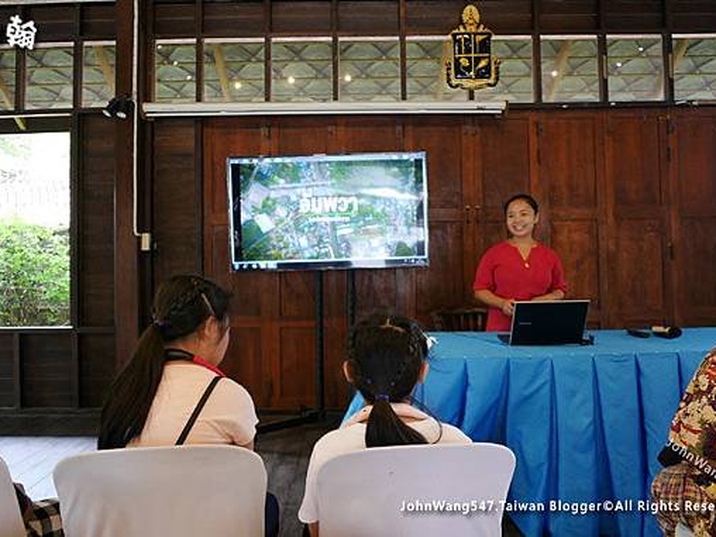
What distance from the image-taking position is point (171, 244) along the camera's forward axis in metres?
3.97

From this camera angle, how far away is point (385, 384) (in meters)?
1.24

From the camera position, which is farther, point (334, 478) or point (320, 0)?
point (320, 0)

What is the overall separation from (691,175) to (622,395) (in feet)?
9.05

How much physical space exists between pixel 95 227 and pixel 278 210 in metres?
1.54

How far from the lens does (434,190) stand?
396 cm

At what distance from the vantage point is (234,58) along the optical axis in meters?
4.03

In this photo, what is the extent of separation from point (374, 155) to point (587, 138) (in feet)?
5.50

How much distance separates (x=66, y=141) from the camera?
4.04 metres

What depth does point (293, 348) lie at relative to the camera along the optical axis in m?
3.97

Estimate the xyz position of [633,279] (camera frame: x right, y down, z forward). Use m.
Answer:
(2.07, 0.08, 3.99)

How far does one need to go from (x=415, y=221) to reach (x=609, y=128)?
172cm

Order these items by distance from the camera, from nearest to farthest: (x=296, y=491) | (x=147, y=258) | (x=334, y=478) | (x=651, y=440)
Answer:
(x=334, y=478)
(x=651, y=440)
(x=296, y=491)
(x=147, y=258)

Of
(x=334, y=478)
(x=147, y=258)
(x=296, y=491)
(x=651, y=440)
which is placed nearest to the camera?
(x=334, y=478)

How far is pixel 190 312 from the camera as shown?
144 cm

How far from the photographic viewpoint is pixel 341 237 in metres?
3.60

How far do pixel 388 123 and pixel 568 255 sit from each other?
1.69m

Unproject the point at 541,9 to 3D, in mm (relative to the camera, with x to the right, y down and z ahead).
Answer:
(1403, -1981, 4036)

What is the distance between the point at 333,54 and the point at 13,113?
8.22 feet

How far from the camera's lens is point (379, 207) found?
3.61m

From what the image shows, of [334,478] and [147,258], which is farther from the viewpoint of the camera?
[147,258]

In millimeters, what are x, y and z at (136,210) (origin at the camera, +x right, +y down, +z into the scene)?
(-1634, -425, 3814)
